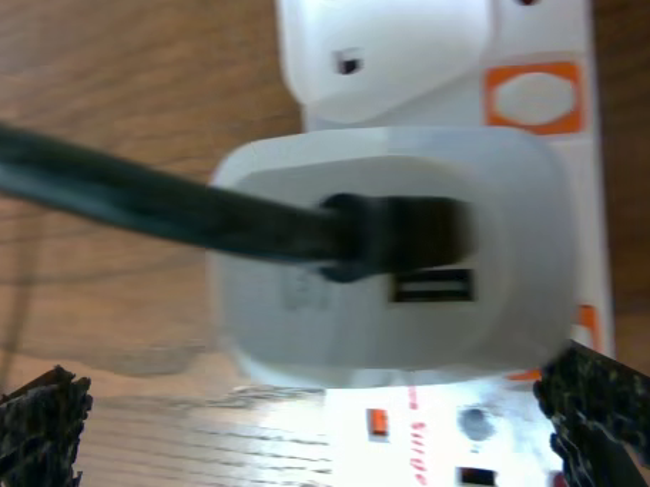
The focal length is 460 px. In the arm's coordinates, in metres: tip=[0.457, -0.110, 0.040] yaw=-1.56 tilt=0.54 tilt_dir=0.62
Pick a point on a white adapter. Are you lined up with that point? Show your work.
White adapter: at (465, 321)
Where the gripper would land: (291, 397)
Offset right in the picture ≈ 0.033 m
Offset up in the picture ≈ 0.020 m
Picture right, in the arm's axes = (cos(yaw), sin(yaw)) = (cos(-1.56), sin(-1.56)) = (0.011, -1.000)
Picture up, in the arm's axes = (-sin(yaw), cos(yaw)) = (1.000, 0.011)
Move = offset right * picture right + offset up * picture up = 0.033 * (0.011, -1.000) + 0.020 * (1.000, 0.011) = (0.020, -0.033) m
New position = tip + move = (0.457, -0.110) + (0.020, -0.033) = (0.477, -0.143) m
Distance to move = sqrt(0.020^2 + (-0.033)^2) = 0.039 m
Lined up (within 0.02 m)? 0.039 >= 0.02, so no
